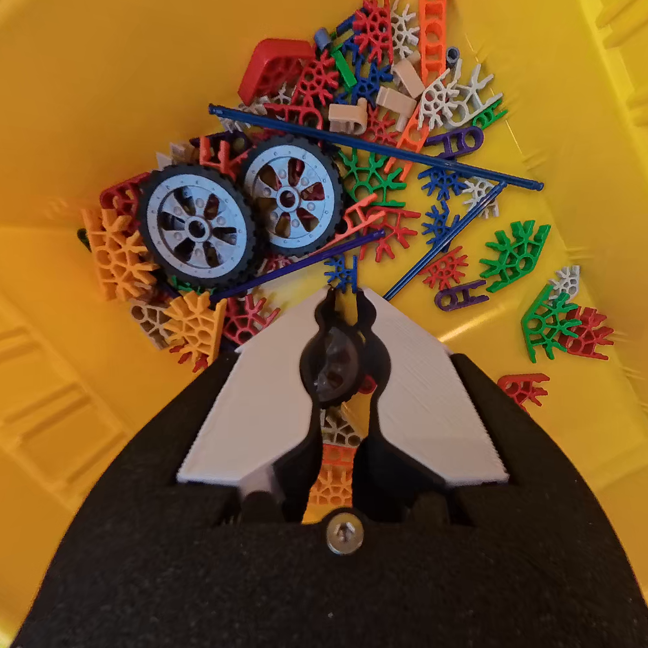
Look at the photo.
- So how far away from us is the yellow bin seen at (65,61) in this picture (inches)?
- 3.5 inches.
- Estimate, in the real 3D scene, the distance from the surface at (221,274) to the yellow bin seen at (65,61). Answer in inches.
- 2.8 inches.
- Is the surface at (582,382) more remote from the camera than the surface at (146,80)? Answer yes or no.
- Yes.
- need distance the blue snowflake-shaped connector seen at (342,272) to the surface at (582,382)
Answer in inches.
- 5.4 inches.
